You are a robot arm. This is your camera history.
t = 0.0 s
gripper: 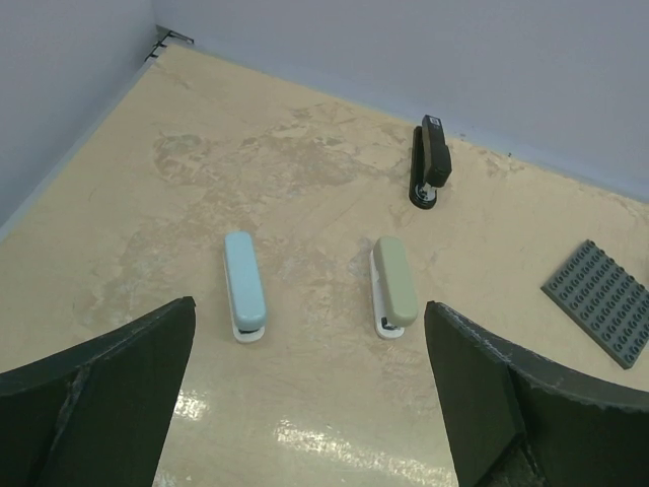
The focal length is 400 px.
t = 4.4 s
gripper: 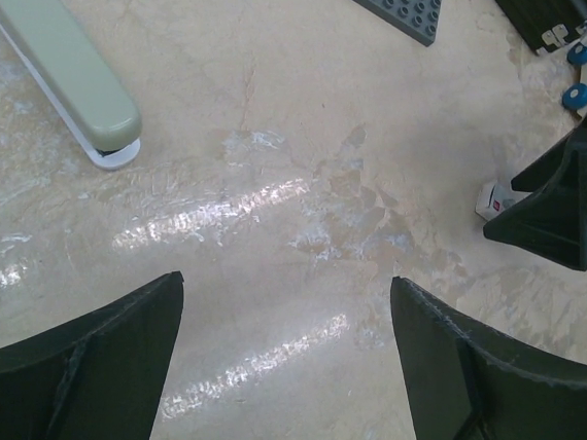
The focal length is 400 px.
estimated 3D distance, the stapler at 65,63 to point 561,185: 11.7 inches
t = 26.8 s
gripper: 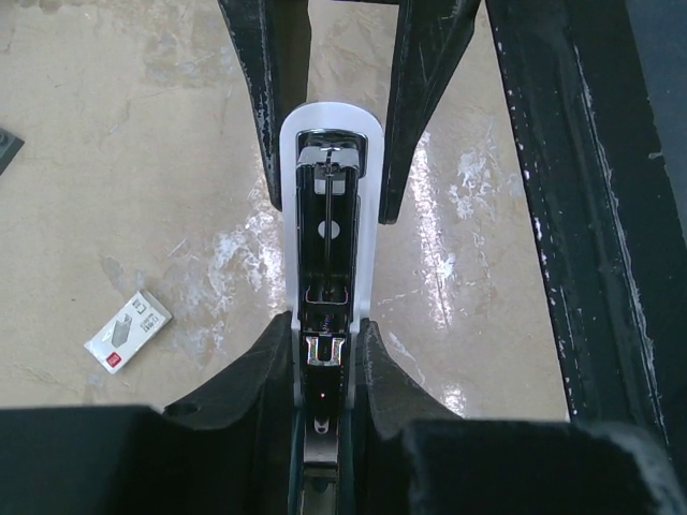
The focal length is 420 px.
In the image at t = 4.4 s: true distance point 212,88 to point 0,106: 4.7 inches
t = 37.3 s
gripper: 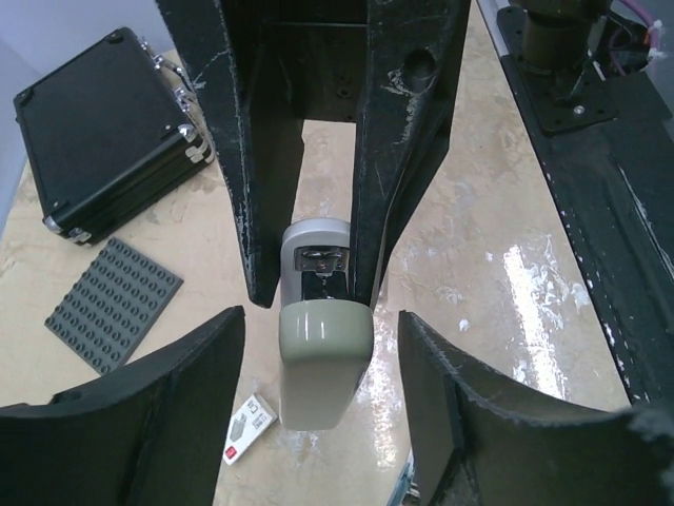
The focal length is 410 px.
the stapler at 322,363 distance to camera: 4.6 inches
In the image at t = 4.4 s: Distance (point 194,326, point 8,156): 5.5 inches
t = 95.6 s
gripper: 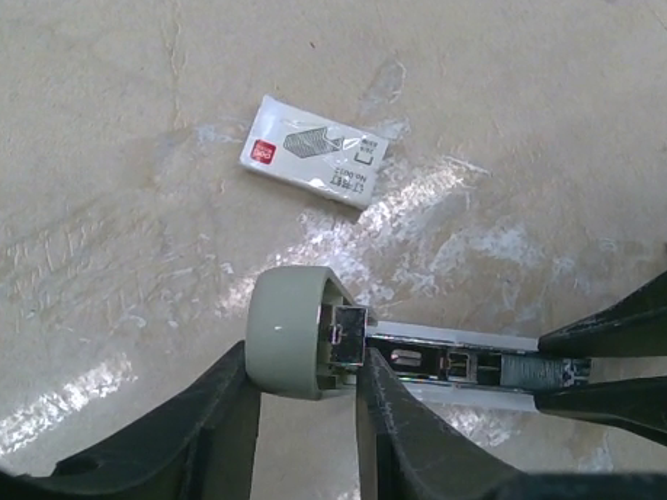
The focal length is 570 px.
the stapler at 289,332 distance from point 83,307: 4.8 inches
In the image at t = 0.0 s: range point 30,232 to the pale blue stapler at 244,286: 8.9 inches
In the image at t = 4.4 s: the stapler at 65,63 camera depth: 7.8 inches
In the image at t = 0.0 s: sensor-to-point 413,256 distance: 18.6 inches
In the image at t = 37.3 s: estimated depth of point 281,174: 5.6 inches
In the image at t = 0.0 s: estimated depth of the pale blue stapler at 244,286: 13.9 inches
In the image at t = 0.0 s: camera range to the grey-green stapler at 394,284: 15.4 inches
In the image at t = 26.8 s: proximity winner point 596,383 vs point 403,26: point 403,26
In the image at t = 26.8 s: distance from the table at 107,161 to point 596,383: 16.3 inches
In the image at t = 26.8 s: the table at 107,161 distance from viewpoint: 13.1 inches
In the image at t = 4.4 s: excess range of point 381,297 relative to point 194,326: 2.3 inches
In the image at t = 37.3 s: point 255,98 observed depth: 4.5 inches
